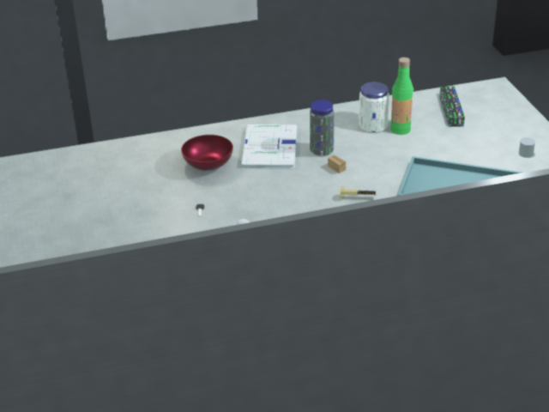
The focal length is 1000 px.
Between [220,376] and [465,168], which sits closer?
[220,376]

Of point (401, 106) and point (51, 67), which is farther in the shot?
point (51, 67)

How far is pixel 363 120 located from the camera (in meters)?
2.943

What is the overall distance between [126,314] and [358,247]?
1.685ft

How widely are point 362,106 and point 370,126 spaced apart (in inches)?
2.63

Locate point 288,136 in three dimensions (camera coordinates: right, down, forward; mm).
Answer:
(42, -205, 2929)

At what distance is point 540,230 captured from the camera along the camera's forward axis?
2261 millimetres

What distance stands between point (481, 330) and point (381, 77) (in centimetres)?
280.1

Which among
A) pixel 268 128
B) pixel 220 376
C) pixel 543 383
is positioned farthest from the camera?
pixel 268 128

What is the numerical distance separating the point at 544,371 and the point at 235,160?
3.350 feet

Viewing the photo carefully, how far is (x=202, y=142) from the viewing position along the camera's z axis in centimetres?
287.5

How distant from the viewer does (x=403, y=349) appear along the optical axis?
2363mm

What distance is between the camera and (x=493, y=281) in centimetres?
231.4

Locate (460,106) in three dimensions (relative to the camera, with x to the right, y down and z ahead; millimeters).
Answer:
(559, -301, 3002)

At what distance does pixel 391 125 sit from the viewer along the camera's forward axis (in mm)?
2948

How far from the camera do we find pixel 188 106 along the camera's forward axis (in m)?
4.851

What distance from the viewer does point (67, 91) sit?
196.98 inches

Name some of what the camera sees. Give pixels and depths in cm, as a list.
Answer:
- bolt (355, 192): 267.3 cm
- bottle (401, 100): 287.6 cm
